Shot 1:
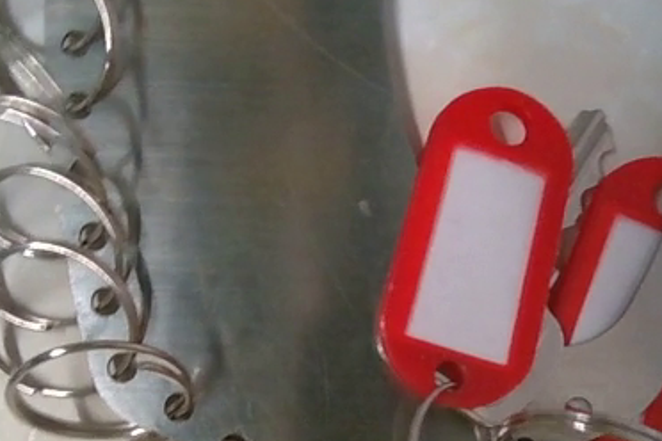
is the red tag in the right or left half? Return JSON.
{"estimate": "right"}
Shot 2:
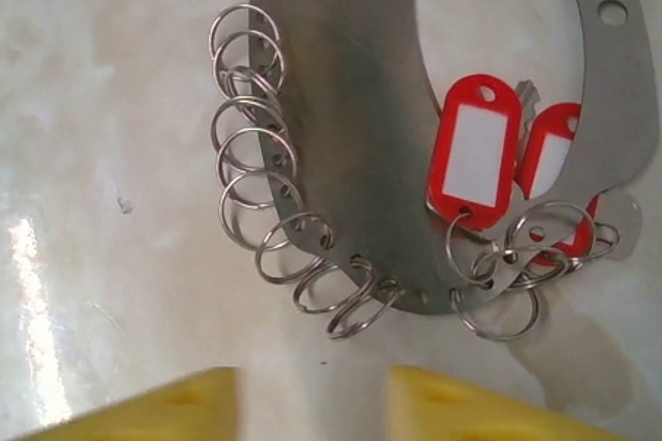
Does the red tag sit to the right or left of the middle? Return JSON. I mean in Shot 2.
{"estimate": "right"}
